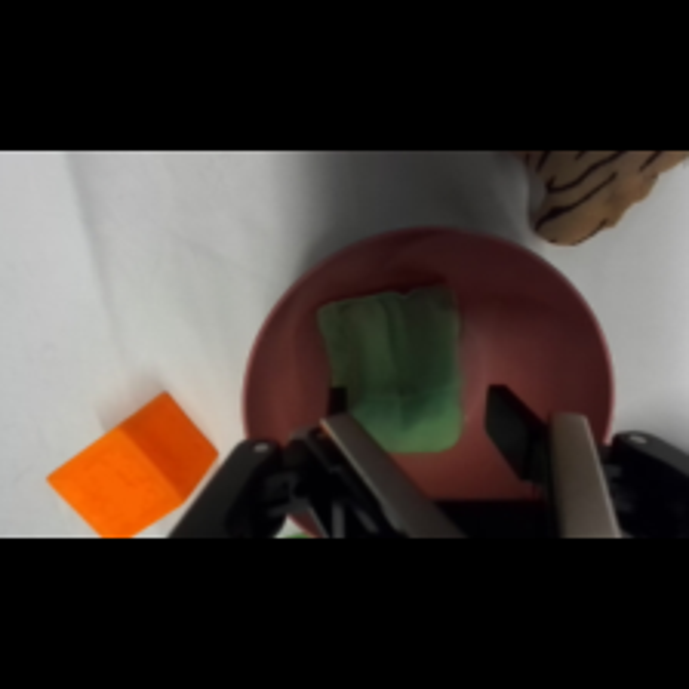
[INFO] true width of the orange block at (136, 469): 0.052 m
[INFO] true distance the orange block at (136, 469) to the pink bowl at (539, 324): 0.229 m
[INFO] viewer distance to the green triangle at (395, 370): 0.191 m
